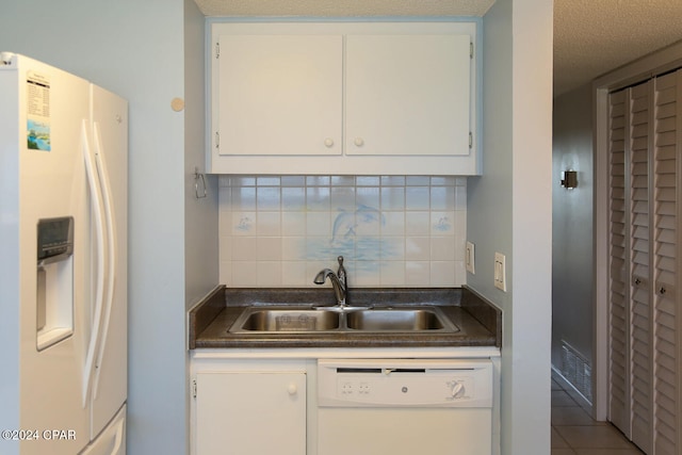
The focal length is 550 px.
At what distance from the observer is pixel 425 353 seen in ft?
6.45

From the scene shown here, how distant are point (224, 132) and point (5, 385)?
1236 mm

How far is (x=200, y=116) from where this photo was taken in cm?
214

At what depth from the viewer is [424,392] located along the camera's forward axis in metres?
1.93

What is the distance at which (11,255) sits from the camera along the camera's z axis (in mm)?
1237

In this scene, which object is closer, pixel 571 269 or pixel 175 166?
pixel 175 166

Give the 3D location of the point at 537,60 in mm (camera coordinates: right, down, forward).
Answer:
(666, -567, 1849)

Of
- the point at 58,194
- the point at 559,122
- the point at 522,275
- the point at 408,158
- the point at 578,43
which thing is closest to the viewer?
the point at 58,194

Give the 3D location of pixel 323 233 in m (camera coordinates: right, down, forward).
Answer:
(-0.08, 0.03, 2.55)

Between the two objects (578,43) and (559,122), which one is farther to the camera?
(559,122)

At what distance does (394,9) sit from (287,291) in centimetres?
130

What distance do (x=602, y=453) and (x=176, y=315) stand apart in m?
2.52

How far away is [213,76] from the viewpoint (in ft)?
7.18

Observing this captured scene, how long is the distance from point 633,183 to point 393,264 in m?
1.57

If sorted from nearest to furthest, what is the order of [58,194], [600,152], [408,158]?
[58,194], [408,158], [600,152]

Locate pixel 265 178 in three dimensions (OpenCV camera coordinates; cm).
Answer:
(-35, -23, 254)

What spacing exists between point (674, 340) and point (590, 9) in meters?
1.67

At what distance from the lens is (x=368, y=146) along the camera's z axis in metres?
2.20

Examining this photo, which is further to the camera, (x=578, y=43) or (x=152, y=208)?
(x=578, y=43)

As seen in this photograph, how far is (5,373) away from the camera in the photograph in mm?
1244

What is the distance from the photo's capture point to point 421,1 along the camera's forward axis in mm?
2072

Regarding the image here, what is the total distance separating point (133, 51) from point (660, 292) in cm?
273

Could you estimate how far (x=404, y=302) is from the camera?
2.53m
